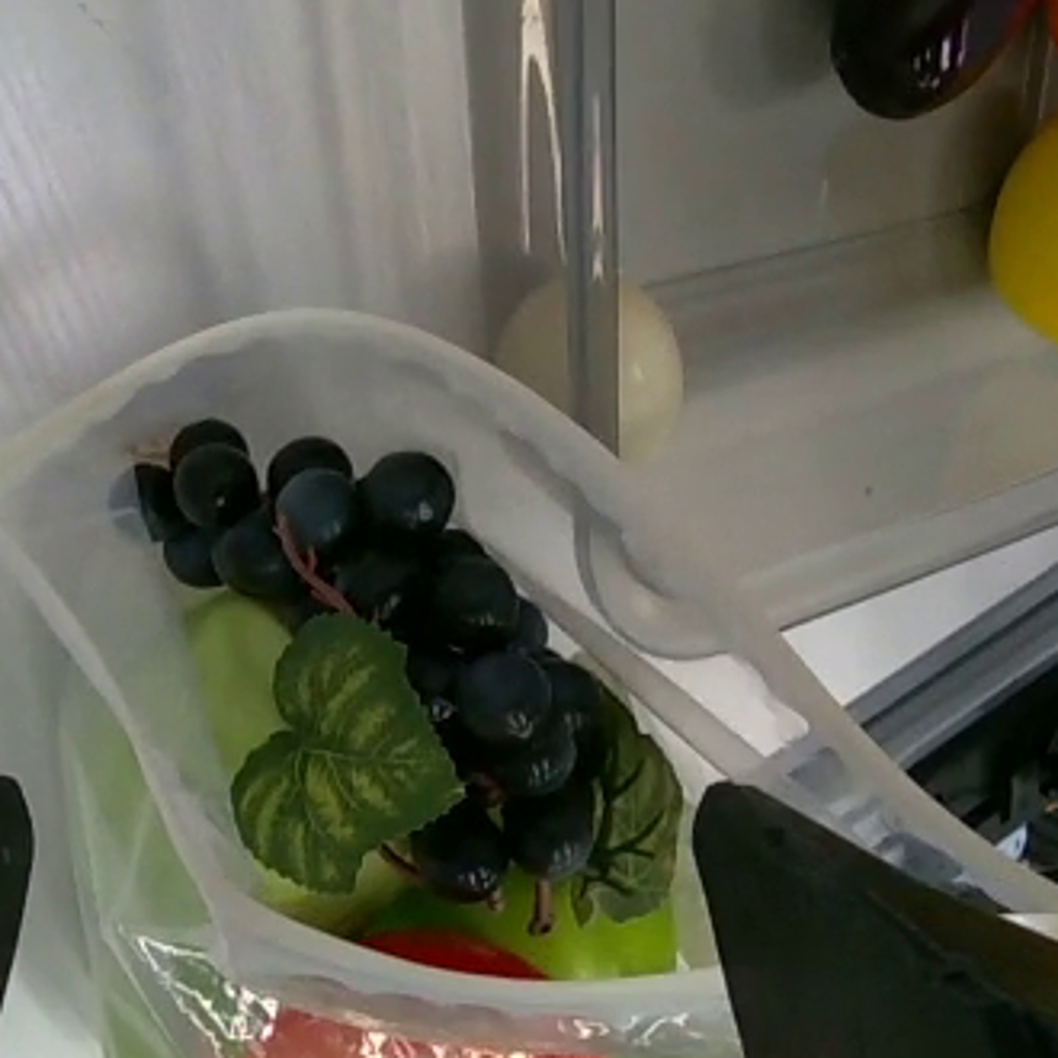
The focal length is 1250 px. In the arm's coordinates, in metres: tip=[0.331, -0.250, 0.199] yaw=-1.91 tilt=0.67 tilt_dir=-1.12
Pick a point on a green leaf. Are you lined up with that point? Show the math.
Green leaf: at (357, 774)
Going straight down, the gripper lands at: (5, 450)
Error right in the image ~ 0.034 m
Error up in the image ~ -0.038 m
Image right, in the arm's axes = (cos(yaw), sin(yaw)) = (cos(-1.91), sin(-1.91)) = (-0.333, -0.943)
Image up, in the arm's axes = (-sin(yaw), cos(yaw)) = (0.943, -0.333)
Move = error right * image right + error up * image up = 0.034 * (-0.333, -0.943) + (-0.038) * (0.943, -0.333) = (-0.047, -0.019) m
Target = tip + move = (0.331, -0.250) + (-0.047, -0.019) = (0.284, -0.269) m
Distance to move = sqrt((-0.047)**2 + (-0.019)**2) = 0.051 m
Lined up (within 0.02 m)? 0.051 >= 0.02, so no
